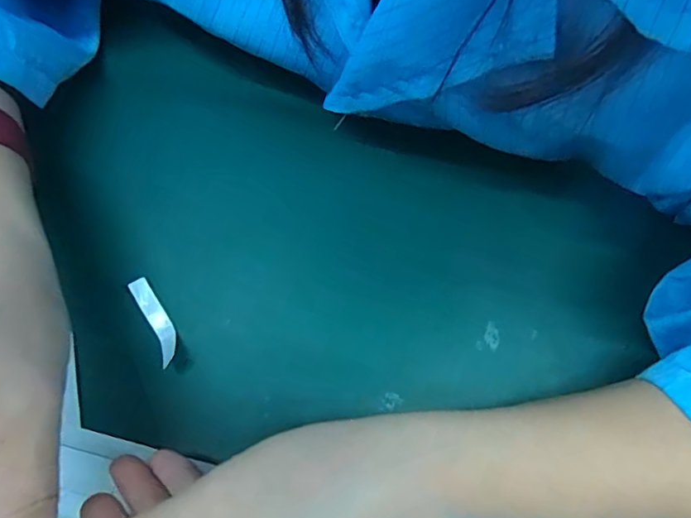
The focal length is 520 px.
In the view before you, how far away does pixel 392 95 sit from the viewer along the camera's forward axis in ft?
0.69

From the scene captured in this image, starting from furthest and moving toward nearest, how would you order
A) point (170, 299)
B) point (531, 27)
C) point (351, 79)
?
point (170, 299) → point (351, 79) → point (531, 27)

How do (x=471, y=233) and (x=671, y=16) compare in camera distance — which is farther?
(x=471, y=233)

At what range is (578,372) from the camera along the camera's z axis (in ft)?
0.71

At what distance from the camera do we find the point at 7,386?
0.476 feet

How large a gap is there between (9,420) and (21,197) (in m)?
0.08

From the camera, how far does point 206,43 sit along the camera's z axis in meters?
0.28

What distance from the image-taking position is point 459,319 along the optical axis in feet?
0.75

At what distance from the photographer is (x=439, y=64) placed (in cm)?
18.8

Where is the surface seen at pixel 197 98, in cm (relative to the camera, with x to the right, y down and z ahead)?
(-7.5, -8.0, 27.0)

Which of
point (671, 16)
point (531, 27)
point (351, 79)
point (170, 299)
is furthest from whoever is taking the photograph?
point (170, 299)

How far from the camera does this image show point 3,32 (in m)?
0.21

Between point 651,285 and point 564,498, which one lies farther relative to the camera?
point 651,285

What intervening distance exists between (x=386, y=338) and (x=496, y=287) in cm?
5.4

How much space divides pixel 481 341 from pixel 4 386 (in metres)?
0.18

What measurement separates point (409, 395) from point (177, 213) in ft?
0.46

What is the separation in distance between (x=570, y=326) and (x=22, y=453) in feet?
0.69

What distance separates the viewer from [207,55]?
0.27 meters

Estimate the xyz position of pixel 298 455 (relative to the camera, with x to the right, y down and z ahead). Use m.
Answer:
(-0.014, 0.059, 0.151)

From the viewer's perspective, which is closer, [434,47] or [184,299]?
[434,47]

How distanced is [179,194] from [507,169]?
15.6 centimetres

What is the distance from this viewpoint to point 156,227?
0.824ft

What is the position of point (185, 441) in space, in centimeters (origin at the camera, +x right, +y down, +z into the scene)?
(-6.7, 7.8, 21.2)
